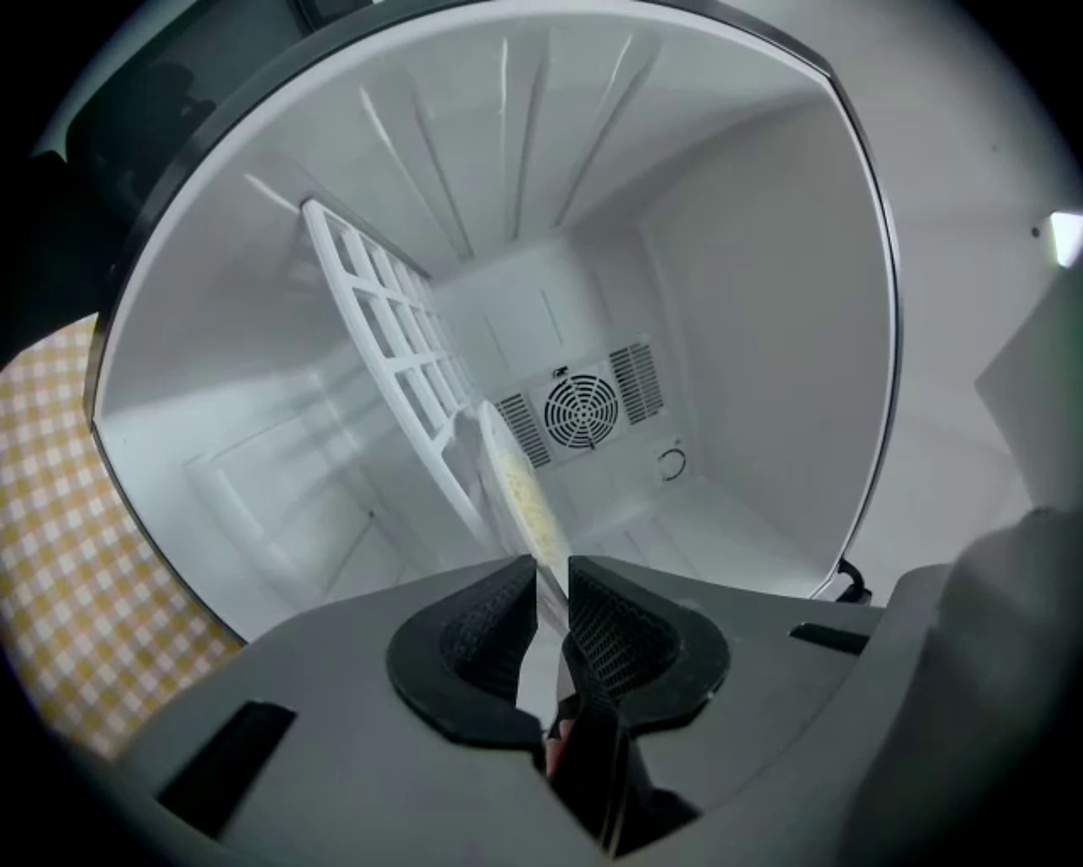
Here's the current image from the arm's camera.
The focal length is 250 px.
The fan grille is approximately 0.082 metres in width.
